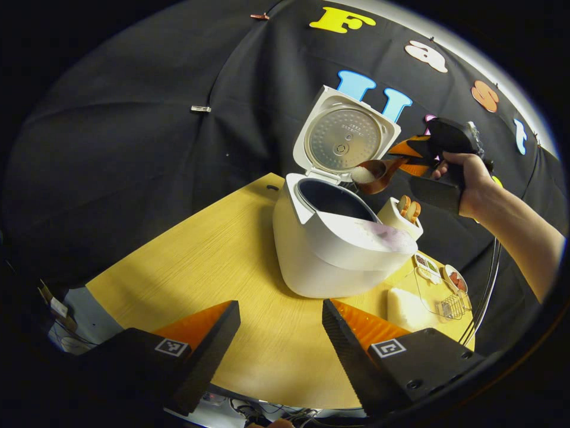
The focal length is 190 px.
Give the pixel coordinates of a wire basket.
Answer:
(453, 304)

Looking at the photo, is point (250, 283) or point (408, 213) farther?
point (408, 213)

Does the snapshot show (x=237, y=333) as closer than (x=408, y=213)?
Yes

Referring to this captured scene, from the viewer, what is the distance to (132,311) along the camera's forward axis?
0.181m

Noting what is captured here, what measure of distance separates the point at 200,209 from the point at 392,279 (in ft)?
2.938

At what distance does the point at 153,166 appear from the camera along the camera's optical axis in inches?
23.46

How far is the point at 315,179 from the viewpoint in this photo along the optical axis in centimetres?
46.0

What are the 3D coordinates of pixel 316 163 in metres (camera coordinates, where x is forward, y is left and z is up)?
(0.464, -0.080, 0.145)

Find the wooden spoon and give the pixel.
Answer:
(373, 172)

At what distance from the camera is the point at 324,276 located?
0.911ft

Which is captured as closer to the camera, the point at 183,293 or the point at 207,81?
the point at 183,293

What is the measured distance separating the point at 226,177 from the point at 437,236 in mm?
1111

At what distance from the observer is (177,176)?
73.6 centimetres

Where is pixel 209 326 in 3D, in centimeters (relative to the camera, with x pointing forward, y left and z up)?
(9.6, 4.9, -8.3)

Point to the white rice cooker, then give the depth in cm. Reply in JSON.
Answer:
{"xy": [340, 249], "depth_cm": 24.1}

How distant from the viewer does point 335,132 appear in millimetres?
404

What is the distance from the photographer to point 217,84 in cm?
59.2

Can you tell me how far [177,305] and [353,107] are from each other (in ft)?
1.825

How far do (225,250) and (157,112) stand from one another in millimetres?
608

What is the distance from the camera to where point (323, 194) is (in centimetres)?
47.3

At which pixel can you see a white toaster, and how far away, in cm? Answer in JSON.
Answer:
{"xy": [389, 213], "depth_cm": 52.7}
